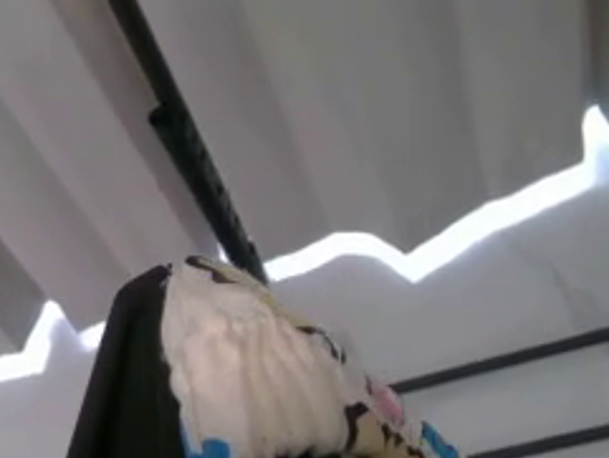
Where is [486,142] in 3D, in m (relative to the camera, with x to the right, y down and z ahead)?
(0.264, -0.126, 1.368)

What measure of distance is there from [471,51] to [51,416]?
2.953 feet

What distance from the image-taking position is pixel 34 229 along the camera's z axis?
1.32m

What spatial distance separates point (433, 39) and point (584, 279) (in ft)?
1.46

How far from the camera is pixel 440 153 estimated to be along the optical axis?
134.4 centimetres

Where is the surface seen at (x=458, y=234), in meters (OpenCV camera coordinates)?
(0.242, 0.012, 1.453)

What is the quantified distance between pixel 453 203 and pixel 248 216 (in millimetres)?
327

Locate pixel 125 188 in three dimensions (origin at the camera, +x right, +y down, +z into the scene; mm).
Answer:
(-289, -67, 1315)

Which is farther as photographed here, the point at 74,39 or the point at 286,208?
the point at 286,208

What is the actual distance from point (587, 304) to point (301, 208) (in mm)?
450

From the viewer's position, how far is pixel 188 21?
1.12 m

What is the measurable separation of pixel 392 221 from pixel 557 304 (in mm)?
271

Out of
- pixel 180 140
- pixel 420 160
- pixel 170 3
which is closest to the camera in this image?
pixel 180 140

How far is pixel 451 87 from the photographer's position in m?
1.27

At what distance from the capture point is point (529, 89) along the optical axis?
51.33 inches

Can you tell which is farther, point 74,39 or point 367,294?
point 367,294

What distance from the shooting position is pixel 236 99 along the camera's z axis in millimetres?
1232

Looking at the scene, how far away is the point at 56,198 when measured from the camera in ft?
4.25

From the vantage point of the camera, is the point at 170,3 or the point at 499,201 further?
the point at 499,201

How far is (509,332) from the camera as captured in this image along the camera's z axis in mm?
1341

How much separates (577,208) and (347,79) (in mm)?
464

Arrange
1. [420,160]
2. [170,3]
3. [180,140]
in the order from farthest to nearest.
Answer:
1. [420,160]
2. [170,3]
3. [180,140]

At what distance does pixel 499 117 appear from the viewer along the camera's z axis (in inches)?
52.48
